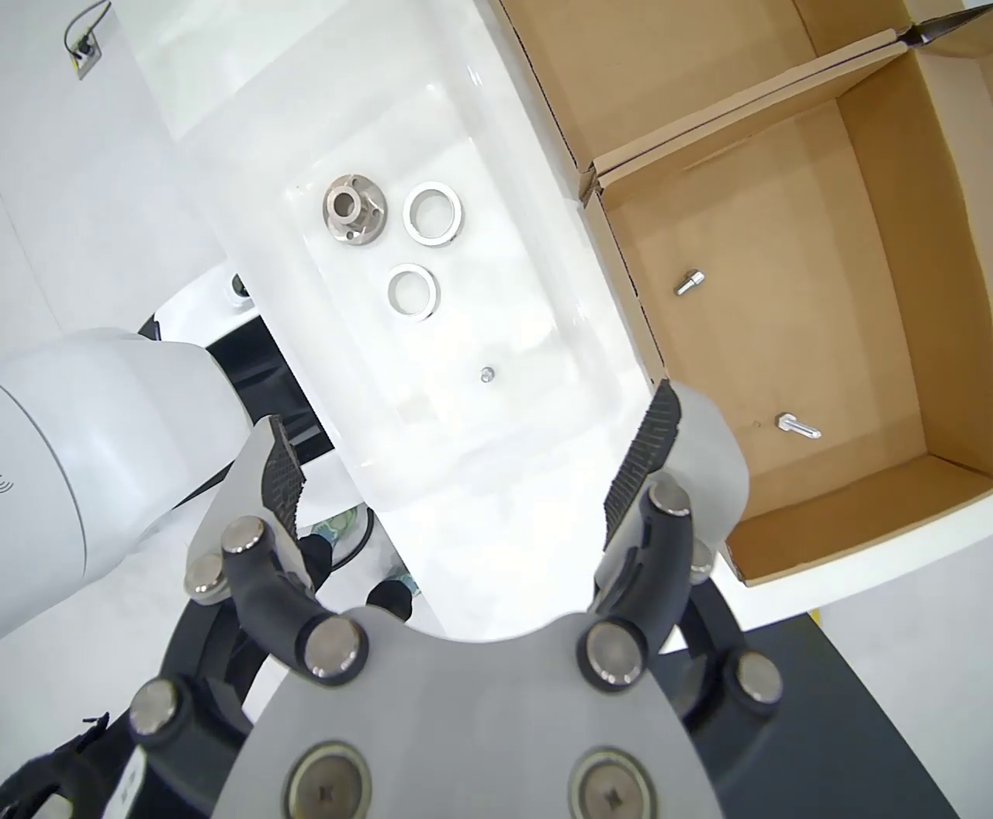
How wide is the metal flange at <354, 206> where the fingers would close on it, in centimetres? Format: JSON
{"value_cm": 5.1}
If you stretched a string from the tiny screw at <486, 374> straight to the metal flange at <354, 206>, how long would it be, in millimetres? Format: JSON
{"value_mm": 174}
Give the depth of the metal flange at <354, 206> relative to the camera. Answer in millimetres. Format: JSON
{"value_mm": 297}
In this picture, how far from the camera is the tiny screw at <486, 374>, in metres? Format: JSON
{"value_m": 0.336}
